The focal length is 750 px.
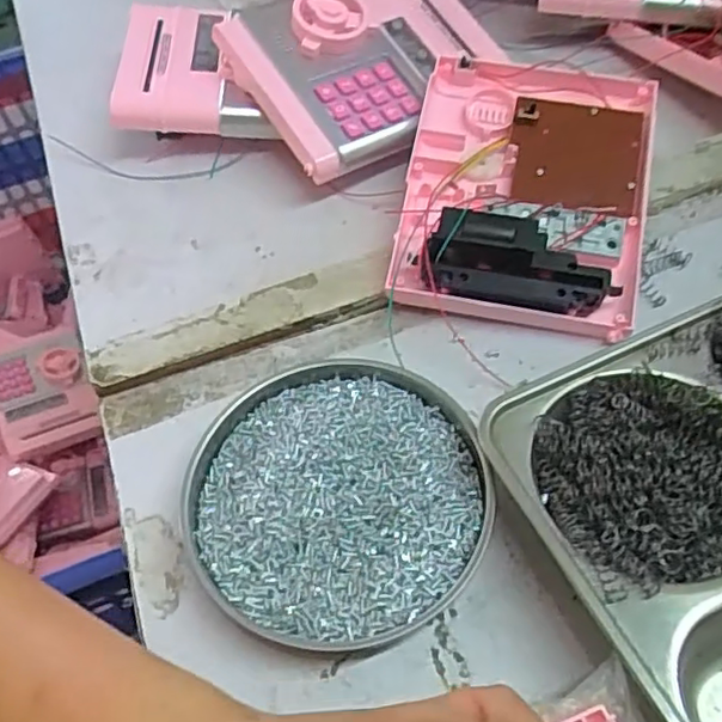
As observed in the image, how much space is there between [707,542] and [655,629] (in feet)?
0.14

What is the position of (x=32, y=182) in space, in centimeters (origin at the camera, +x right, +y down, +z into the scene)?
(-53.1, -28.9, 120.8)

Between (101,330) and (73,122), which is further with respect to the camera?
(73,122)

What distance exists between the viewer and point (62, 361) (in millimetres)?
954

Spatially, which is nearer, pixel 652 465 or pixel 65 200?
pixel 652 465

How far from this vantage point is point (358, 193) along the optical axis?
1.533 feet

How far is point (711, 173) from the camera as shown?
0.46m

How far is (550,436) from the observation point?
0.33 metres

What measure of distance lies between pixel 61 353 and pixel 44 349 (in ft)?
0.08

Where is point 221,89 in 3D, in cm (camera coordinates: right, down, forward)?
(-9.1, -17.8, 48.7)

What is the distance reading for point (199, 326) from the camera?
41.3 centimetres

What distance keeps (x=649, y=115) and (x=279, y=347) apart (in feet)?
0.85

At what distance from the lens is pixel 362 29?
0.47 meters

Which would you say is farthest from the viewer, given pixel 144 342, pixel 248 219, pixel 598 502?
pixel 248 219

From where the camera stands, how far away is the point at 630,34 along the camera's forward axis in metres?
0.50

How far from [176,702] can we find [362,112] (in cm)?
34.7

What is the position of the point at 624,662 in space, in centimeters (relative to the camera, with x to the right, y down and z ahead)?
(9.6, 11.0, 27.2)

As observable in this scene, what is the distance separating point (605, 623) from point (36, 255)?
120.0cm

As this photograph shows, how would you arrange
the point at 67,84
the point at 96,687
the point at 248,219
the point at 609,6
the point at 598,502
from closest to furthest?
the point at 96,687 → the point at 598,502 → the point at 248,219 → the point at 609,6 → the point at 67,84

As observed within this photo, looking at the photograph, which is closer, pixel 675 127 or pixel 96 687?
pixel 96 687

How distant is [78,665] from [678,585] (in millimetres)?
218

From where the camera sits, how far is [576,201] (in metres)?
0.41

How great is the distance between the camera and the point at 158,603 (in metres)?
0.33
